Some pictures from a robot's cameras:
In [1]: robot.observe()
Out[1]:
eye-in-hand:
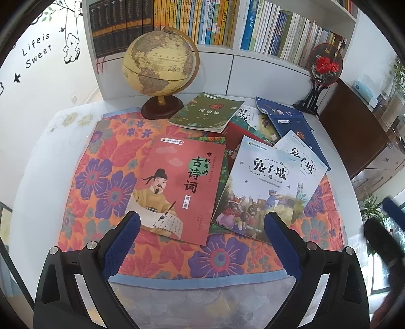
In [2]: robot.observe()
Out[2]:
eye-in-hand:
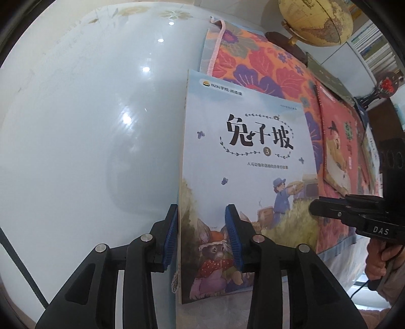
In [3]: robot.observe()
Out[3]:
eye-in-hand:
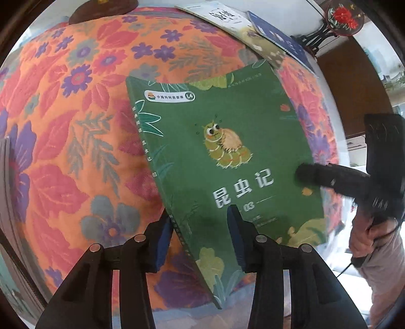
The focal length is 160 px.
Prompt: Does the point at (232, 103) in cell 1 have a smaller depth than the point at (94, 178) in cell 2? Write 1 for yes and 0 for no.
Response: 0

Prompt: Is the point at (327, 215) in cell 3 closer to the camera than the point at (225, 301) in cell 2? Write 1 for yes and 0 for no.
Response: 0

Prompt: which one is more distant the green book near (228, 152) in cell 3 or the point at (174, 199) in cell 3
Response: green book near (228, 152) in cell 3

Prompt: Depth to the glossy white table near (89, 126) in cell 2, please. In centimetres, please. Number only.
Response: 12.2

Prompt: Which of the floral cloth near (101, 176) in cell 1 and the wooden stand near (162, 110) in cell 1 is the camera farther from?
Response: wooden stand

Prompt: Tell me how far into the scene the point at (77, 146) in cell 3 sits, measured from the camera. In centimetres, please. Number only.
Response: 10.7

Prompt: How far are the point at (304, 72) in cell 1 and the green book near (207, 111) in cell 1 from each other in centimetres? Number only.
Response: 44.3

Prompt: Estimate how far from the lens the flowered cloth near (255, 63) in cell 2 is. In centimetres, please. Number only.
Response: 19.7

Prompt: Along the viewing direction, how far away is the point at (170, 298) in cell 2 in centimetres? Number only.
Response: 10.1

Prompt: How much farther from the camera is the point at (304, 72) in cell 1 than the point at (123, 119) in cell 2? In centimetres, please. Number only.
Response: 29.9

